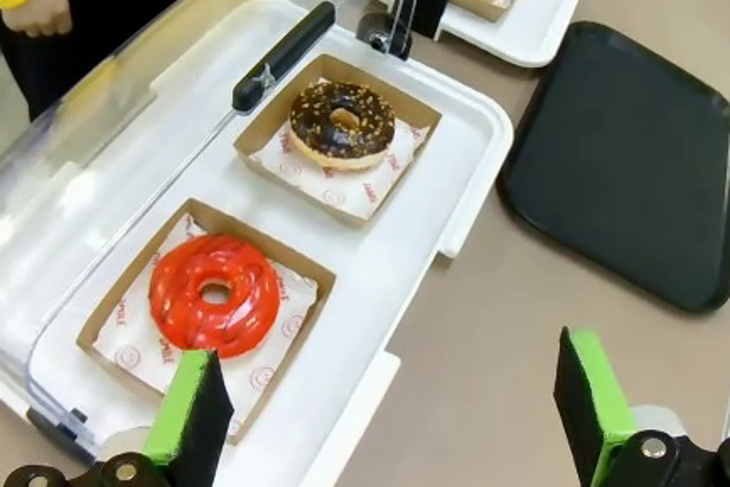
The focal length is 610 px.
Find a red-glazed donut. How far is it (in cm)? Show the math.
Location: (230, 329)
Edge pixels: (150, 280), (277, 308)
Size in pixels = √((277 − 150)² + (308 − 280)²) = 130 px
True size ≈ 9.1 cm
Distance from the camera = focal length × true size ÷ size in pixels = 610 × 9.1 ÷ 130 = 42.7 cm
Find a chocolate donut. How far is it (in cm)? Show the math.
Location: (341, 123)
Edge pixels: (290, 125), (393, 125)
Size in pixels = 393 − 290 = 103 px
True size ≈ 8.8 cm
Distance from the camera = focal length × true size ÷ size in pixels = 610 × 8.8 ÷ 103 = 52.1 cm
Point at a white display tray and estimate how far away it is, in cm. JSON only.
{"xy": [279, 474], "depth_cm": 36.8}
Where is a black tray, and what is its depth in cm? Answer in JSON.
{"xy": [622, 169], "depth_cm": 58.6}
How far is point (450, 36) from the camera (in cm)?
66.8
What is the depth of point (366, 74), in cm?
56.5
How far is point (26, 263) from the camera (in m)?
0.261
